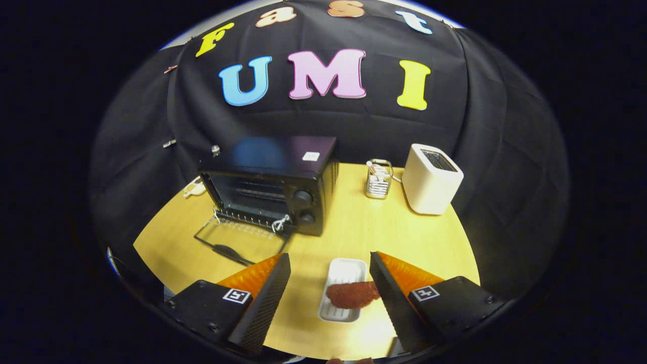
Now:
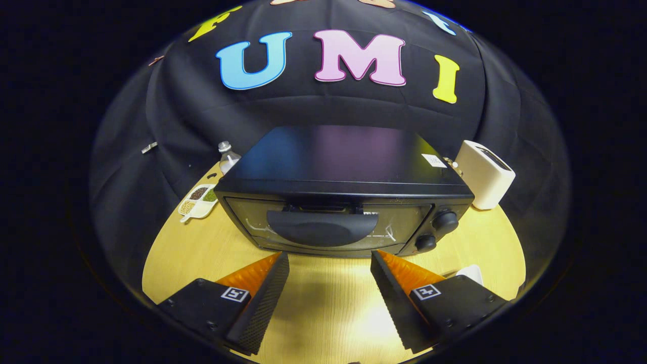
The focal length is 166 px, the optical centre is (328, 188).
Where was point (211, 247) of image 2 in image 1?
[196, 215]
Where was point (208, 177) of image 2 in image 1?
hidden
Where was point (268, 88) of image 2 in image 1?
[256, 105]
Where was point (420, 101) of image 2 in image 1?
[383, 110]
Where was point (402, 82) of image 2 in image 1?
[362, 93]
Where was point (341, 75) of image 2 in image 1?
[309, 92]
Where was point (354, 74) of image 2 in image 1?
[319, 90]
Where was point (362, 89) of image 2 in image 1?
[327, 103]
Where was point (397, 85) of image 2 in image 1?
[357, 97]
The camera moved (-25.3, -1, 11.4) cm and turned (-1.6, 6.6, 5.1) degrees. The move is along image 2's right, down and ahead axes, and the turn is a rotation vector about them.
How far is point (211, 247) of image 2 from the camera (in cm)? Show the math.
In image 1: (196, 215)
Lens distortion: too large to triangulate
Depth ≈ 28.5 cm
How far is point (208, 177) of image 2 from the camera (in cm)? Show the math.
In image 1: hidden, so can't triangulate
Depth ≈ 49.7 cm
